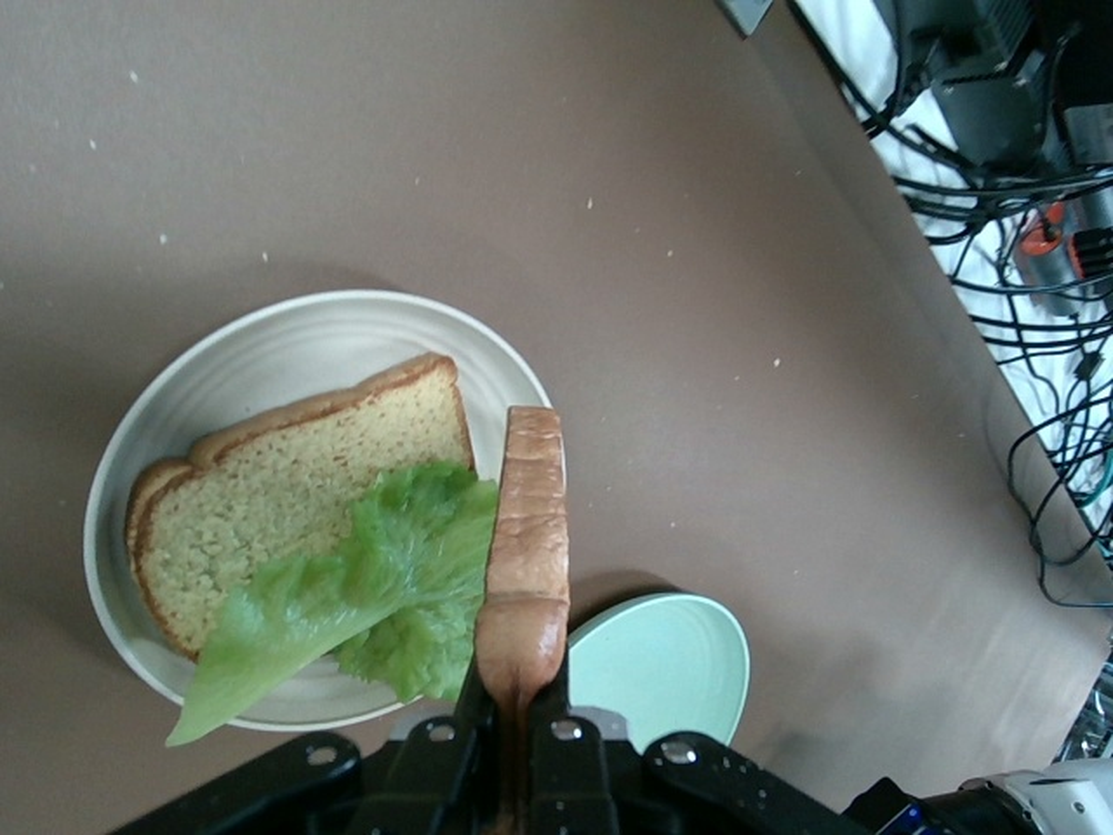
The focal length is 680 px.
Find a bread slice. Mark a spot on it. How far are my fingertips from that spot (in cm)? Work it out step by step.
Where the fingertips would meet: at (520, 680), depth: about 16.4 cm
Bread slice: at (268, 486), depth: about 26.4 cm
Ahead = object depth - fingertip depth = 26.4 - 16.4 = 10.0 cm
Right of the fingertips: about -10.5 cm
Down from the fingertips: about -3.8 cm
Total distance = sqrt(ahead^2 + right^2 + down^2) = sqrt(10.0^2 + (-10.5)^2 + (-3.8)^2) = 15.0 cm
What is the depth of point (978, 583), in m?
0.72
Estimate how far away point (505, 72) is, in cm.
29.5
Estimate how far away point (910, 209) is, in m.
0.48
